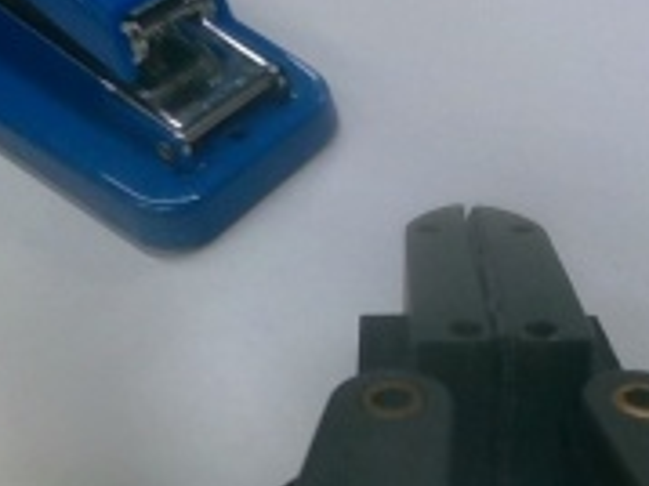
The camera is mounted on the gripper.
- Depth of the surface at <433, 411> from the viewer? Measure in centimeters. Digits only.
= 6.4
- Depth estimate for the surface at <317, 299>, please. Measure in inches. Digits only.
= 5.5
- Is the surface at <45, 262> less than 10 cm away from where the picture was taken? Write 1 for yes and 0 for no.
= 0
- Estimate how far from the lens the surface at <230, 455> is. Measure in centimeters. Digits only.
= 12.3
